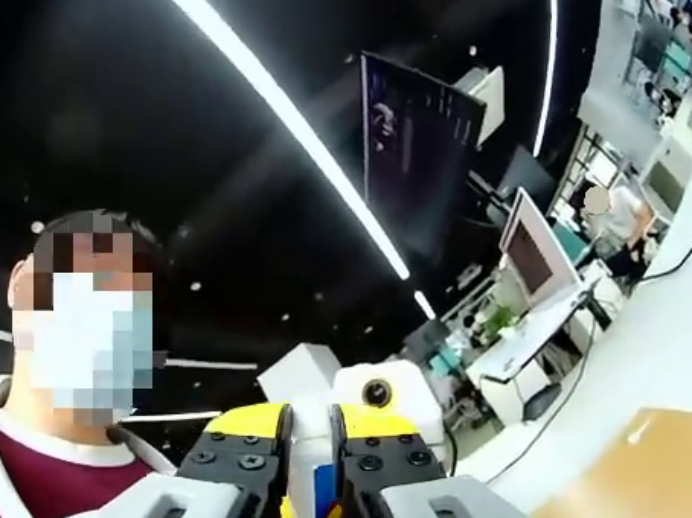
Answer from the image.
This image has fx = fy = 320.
[INFO] straight-line distance the spot at (279, 203) to the spot at (317, 182) (centimetres): 43
[INFO] the spot at (317, 182)/the spot at (546, 84) farther from lens: spot at (546, 84)
[INFO] range to the spot at (273, 51) (centimetres): 205
